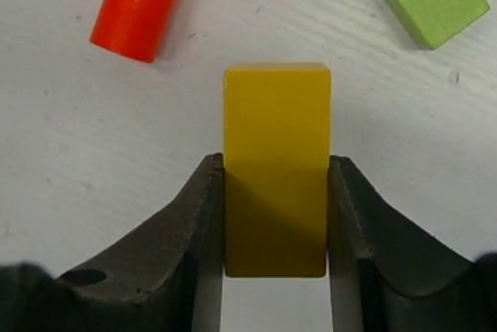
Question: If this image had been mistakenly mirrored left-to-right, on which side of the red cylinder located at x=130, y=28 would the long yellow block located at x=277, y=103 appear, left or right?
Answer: left

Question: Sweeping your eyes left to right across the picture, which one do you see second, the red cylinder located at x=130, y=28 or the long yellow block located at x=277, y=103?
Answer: the long yellow block

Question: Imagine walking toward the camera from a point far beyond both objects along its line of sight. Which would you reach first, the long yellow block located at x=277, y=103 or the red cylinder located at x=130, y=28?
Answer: the red cylinder

